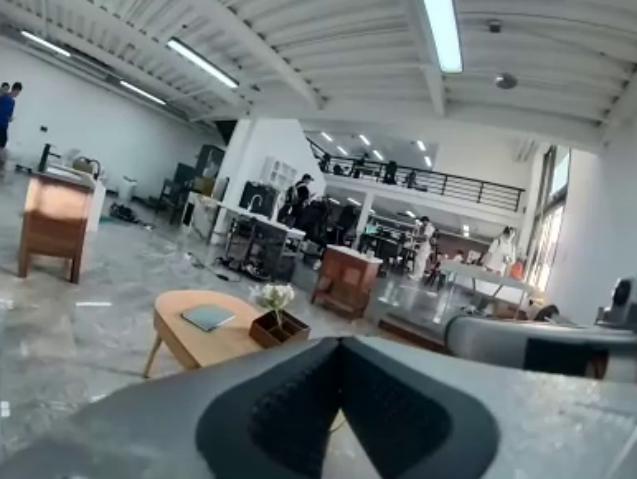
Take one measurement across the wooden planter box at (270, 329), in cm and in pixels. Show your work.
Physical size ≈ 22.8 cm
Edge pixels: (249, 334), (303, 322)
Size in the image = √((303 - 249)² + (334 - 322)²) = 55 px
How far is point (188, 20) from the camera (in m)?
2.411
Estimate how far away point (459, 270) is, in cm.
299.6
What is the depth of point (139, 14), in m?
2.286
